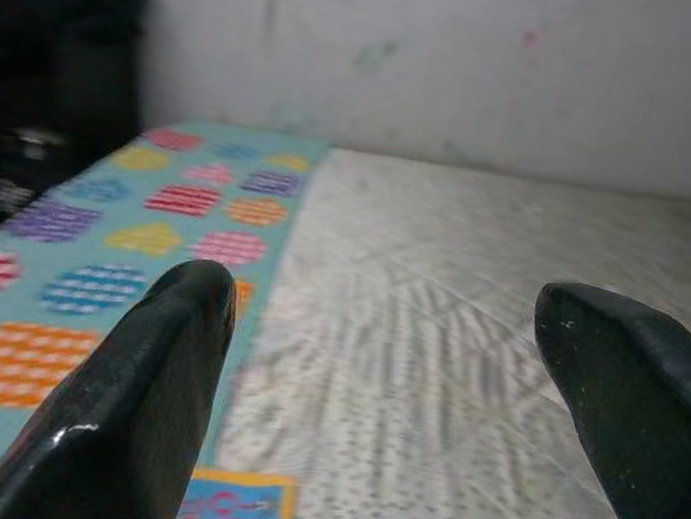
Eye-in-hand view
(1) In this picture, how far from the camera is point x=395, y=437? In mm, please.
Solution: It's 528 mm away.
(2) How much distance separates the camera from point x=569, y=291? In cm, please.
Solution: Estimated at 8.8 cm.
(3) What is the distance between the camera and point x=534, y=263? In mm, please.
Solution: About 952 mm from the camera.
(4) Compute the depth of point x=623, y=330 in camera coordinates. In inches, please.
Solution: Point x=623, y=330 sits about 2.9 in away.
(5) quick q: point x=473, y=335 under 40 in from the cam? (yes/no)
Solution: yes
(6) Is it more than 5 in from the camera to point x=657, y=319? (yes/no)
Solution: no
